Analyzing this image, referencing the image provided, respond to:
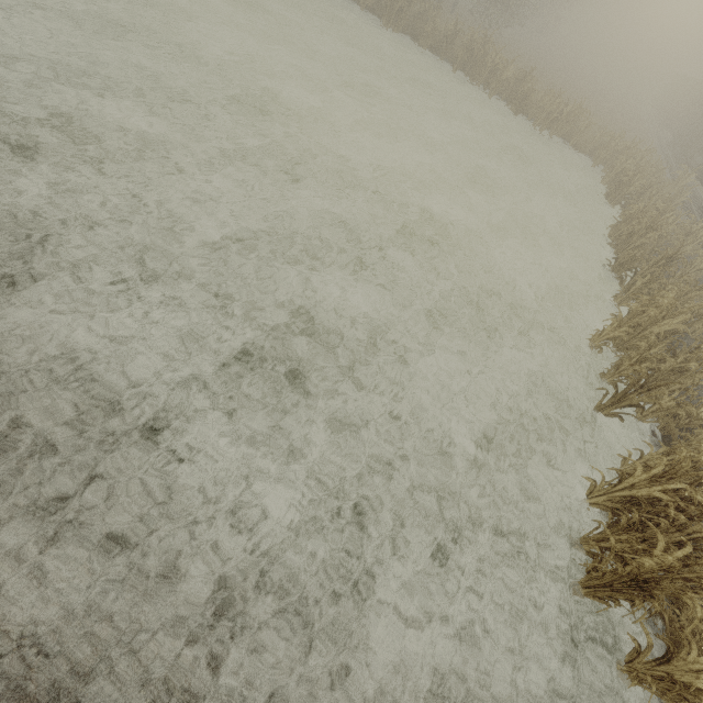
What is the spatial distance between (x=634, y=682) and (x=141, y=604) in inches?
202

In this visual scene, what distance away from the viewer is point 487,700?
3592 mm

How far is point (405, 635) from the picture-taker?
363 centimetres

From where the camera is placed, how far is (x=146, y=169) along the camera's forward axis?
19.6ft

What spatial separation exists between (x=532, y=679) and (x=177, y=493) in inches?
171

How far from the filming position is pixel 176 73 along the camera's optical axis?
324 inches

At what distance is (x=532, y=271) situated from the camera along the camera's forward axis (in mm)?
9922

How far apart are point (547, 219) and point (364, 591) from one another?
1382 centimetres

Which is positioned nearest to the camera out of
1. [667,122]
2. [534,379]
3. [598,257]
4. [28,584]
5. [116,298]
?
[28,584]

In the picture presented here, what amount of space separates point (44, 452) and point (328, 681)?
3376 mm

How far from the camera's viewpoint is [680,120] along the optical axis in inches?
1190

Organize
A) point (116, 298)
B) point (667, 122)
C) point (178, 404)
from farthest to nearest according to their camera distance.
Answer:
point (667, 122)
point (116, 298)
point (178, 404)

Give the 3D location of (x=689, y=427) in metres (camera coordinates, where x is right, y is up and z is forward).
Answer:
(6.88, -1.55, 7.16)

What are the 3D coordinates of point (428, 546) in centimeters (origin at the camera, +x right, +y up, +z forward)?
(94, -237, 427)

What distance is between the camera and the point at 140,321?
4.40 metres

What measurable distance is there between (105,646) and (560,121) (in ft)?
82.6

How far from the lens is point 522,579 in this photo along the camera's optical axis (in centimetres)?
450

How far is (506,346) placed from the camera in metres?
7.34

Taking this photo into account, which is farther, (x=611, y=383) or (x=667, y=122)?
(x=667, y=122)

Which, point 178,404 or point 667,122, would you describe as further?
point 667,122

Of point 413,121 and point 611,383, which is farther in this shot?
point 413,121

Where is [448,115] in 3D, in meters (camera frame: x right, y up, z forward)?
(4.31, 10.45, 15.59)
